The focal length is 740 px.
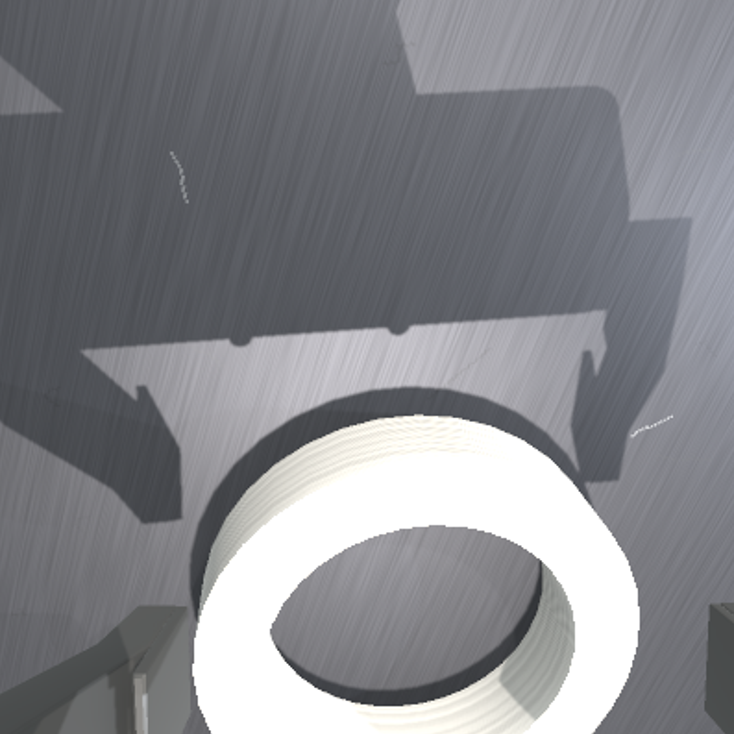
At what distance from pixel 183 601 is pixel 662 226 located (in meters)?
0.15

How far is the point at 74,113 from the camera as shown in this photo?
14.8 cm

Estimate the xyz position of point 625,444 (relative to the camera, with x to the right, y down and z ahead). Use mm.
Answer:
(66, 20, 189)

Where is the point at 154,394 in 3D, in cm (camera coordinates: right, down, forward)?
(-4.9, 0.6, 17.0)

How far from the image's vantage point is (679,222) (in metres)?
0.17

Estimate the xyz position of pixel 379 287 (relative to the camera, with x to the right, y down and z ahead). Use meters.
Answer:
(0.003, -0.018, 0.167)

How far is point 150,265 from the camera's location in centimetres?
16.0

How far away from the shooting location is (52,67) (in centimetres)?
14.5

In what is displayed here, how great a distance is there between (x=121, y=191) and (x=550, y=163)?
91 mm

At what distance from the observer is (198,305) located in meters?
0.16

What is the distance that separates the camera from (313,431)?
0.18 metres

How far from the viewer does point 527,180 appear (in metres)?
0.16

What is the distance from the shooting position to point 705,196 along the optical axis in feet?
0.55

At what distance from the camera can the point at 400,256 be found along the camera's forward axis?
0.542ft
